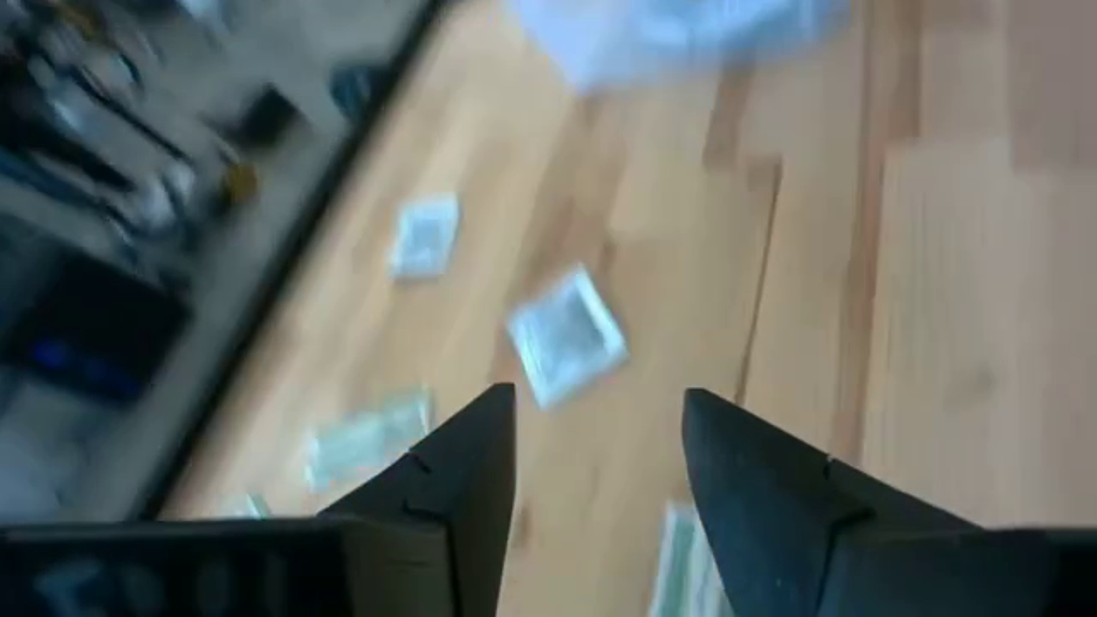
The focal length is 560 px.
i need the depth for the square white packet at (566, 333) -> around 282 millimetres
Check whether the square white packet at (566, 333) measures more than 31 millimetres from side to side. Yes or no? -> yes
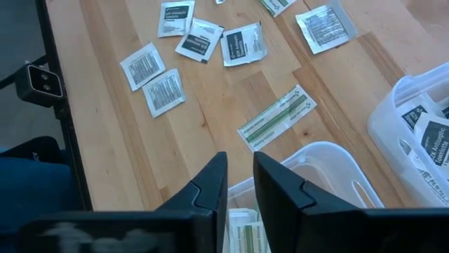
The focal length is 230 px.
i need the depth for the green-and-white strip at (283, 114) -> around 264 millimetres
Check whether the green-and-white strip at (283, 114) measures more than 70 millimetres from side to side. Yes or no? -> no
